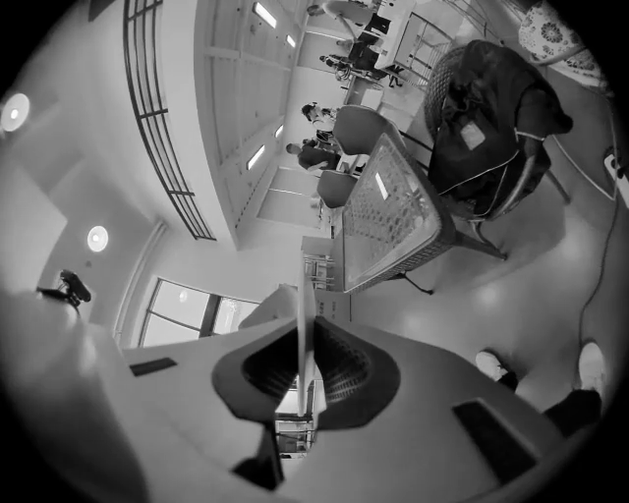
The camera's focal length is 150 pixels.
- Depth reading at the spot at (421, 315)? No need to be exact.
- Approx. 0.8 m
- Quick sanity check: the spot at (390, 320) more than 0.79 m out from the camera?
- Yes
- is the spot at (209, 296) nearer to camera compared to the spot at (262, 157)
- Yes
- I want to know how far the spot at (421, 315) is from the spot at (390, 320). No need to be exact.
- Approx. 0.4 m
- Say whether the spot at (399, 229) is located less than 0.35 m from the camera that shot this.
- No
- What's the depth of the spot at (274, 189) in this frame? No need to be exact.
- Approx. 5.5 m
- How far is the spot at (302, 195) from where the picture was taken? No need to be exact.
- Approx. 5.7 m
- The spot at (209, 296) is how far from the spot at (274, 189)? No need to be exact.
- Approx. 4.4 m
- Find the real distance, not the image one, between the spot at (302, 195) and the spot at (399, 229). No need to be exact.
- Approx. 5.6 m
